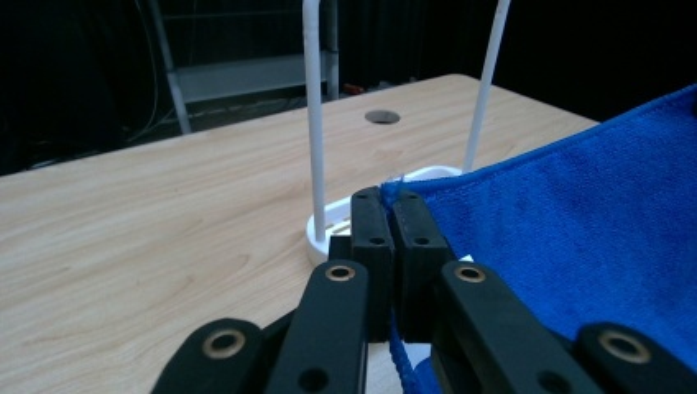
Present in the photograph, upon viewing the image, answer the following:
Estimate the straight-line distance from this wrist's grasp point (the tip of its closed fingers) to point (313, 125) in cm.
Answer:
10.4

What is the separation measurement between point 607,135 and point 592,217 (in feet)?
0.182

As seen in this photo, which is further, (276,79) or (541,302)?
(276,79)

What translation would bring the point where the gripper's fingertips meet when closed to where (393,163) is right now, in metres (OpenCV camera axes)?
(0.040, -0.046, 0.284)

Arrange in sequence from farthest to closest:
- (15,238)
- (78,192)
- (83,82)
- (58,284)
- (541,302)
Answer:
(83,82) → (78,192) → (15,238) → (58,284) → (541,302)

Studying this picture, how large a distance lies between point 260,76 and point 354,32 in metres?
0.886

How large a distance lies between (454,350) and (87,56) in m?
1.535

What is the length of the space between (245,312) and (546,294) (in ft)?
0.592

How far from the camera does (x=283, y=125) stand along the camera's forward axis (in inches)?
18.47

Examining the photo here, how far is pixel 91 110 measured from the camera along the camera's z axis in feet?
4.353

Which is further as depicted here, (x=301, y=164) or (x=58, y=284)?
(x=301, y=164)

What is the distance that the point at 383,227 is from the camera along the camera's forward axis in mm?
90

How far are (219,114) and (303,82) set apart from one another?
22.54 inches

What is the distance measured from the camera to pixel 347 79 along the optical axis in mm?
2421

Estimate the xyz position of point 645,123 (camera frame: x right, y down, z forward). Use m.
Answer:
(0.173, -0.043, 0.207)

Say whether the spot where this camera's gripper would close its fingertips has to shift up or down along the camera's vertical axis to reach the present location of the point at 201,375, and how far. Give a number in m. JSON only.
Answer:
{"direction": "down", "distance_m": 0.018}

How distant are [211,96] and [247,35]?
0.498 meters

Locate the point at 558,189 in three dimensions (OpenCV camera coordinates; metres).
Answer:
(0.111, -0.004, 0.189)

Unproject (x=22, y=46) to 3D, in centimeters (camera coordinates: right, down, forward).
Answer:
(-116.6, -53.9, 126.7)

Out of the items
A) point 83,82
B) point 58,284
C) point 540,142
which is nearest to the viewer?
point 58,284

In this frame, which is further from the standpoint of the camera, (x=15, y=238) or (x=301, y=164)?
(x=301, y=164)

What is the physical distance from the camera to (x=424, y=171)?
34.0 centimetres

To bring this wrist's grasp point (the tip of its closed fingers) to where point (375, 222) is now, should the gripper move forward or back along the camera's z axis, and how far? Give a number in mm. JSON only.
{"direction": "back", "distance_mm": 21}

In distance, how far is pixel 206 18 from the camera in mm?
1705

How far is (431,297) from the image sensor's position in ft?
0.260

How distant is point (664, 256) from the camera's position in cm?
19.1

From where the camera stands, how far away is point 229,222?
0.311 m
